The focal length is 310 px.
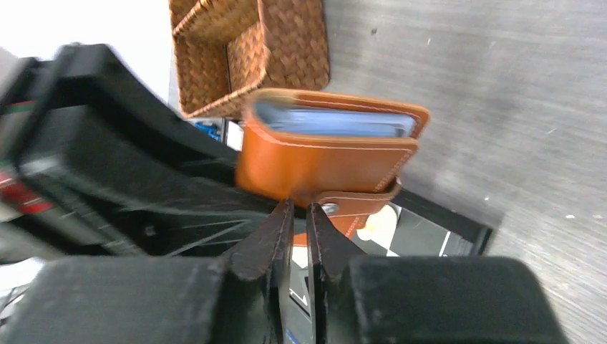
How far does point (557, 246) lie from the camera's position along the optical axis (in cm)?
18.6

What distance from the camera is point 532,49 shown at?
0.605 ft

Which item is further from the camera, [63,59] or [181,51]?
[181,51]

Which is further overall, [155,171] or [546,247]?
[546,247]

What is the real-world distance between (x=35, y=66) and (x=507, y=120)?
0.800ft

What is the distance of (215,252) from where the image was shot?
16.3 cm

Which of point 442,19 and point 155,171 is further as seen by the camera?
point 442,19

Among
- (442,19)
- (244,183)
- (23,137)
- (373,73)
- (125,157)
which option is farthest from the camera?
(373,73)

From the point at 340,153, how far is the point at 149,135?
7.9cm

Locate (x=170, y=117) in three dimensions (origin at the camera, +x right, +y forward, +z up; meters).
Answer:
(-0.059, 0.135, 0.024)

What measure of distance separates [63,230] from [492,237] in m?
0.240

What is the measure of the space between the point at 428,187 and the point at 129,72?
0.695 feet

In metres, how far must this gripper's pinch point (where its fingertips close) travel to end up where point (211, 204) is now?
0.042

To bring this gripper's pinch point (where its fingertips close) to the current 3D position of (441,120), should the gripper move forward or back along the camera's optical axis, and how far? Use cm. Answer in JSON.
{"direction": "forward", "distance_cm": 8.0}

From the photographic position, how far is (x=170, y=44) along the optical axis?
590 millimetres

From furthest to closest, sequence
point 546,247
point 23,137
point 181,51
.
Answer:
point 181,51, point 546,247, point 23,137

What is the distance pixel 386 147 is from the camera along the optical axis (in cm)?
12.3

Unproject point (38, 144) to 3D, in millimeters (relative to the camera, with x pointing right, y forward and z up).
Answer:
(-75, 86, 8)

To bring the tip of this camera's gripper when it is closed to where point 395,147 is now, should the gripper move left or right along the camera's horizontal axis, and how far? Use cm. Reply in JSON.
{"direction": "right", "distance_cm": 3.9}

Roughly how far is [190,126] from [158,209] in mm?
45

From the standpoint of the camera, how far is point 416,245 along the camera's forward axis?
0.215 metres

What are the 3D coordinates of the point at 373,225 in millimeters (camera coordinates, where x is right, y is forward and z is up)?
(53, 240, -40)

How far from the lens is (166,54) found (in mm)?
610

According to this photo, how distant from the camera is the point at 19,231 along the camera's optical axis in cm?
9.6

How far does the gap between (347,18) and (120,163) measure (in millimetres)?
247

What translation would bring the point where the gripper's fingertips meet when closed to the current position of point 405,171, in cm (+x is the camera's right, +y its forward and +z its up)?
(8.6, 10.6, 1.8)

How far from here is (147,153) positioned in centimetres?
13.3
